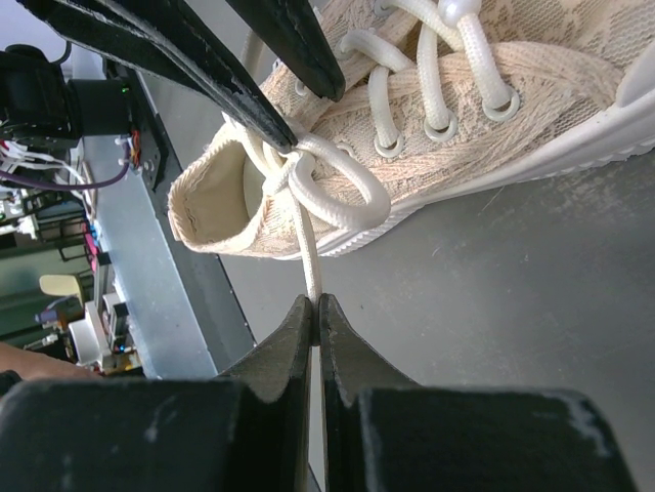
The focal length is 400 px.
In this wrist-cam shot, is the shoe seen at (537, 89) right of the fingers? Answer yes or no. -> Yes.
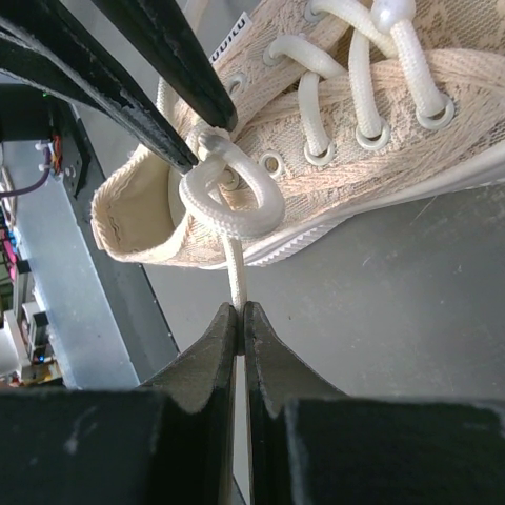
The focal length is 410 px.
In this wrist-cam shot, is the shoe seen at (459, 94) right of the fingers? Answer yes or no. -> Yes.
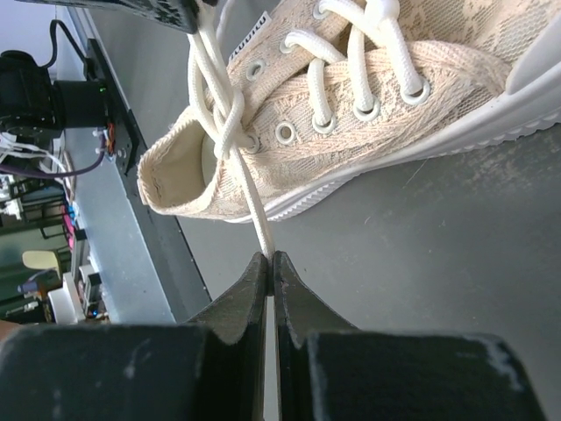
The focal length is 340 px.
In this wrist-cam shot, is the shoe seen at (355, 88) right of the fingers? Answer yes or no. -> Yes.
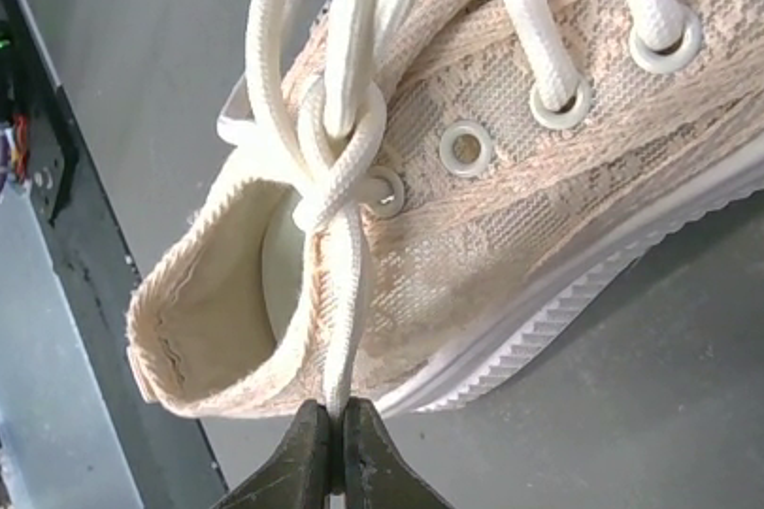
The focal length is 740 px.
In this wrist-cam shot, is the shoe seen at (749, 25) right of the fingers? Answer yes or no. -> Yes.
